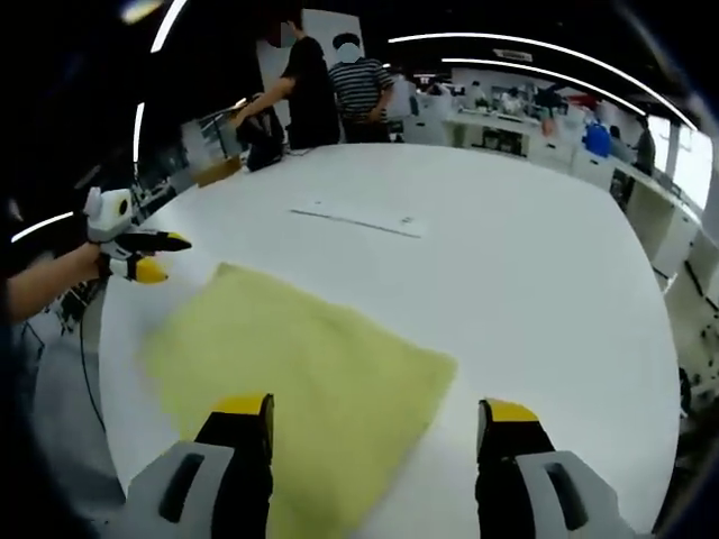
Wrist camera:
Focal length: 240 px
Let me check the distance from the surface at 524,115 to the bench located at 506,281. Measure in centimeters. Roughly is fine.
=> Somewhere around 581cm.
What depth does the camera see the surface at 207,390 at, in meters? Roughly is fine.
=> The surface at 207,390 sits about 0.19m away.
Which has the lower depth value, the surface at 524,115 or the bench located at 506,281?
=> Closer: the bench located at 506,281
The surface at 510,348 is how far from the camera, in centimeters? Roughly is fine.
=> Somewhere near 19cm.
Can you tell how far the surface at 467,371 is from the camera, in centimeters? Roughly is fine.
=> Roughly 19cm from the viewpoint.
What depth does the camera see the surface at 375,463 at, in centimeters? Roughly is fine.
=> Somewhere near 14cm.
